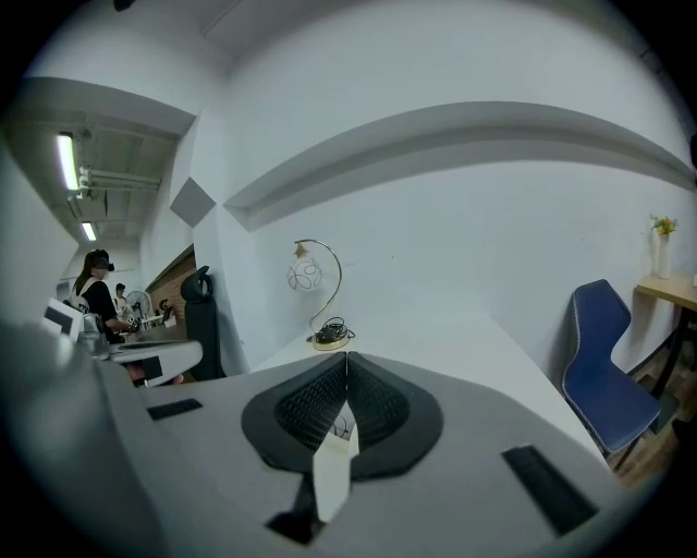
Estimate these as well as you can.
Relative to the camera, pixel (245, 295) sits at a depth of 78.6cm.
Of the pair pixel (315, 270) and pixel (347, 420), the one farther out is pixel (315, 270).
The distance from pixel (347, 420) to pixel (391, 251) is 52.6cm.
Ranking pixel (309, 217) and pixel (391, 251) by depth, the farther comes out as pixel (309, 217).
